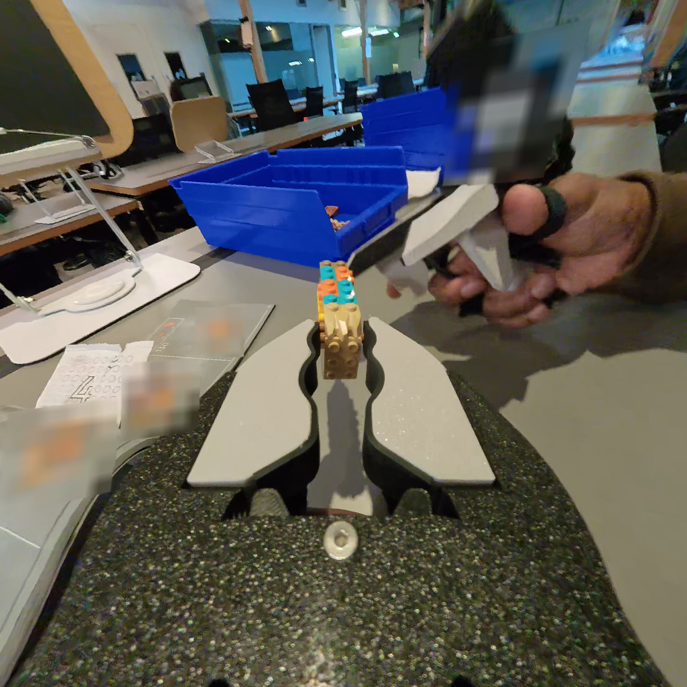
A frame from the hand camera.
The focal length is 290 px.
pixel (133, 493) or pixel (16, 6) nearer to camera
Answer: Pixel (133, 493)
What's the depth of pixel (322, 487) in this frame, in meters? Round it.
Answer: 0.18 m
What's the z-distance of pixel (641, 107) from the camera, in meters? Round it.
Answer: 1.22 m
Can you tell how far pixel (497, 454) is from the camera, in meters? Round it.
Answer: 0.07 m
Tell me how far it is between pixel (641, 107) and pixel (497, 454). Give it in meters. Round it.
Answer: 1.98 m
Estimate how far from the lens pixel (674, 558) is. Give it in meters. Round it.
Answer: 0.14 m
